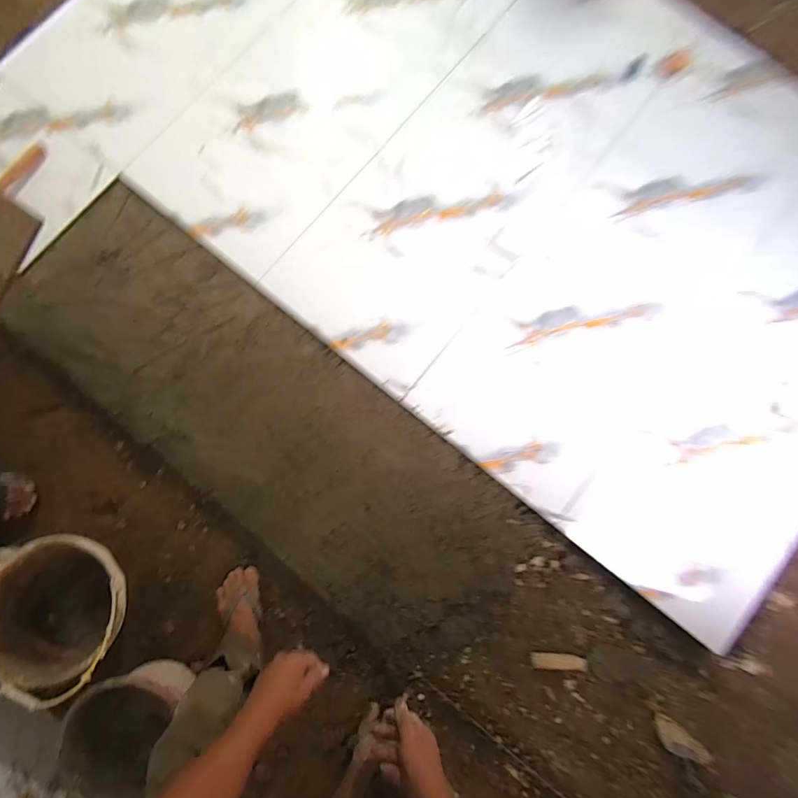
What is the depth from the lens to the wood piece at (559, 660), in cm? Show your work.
Opposite edges: (530, 661), (587, 664)
True span across the view: about 14.5 cm
Span in pixels = sqrt((587 - 530)^2 + (664 - 661)^2) = 57 px
Focal length: about 420 px
Depth = focal length * true span / span in pixels = 420 * 14.5 / 57 = 106.8 cm
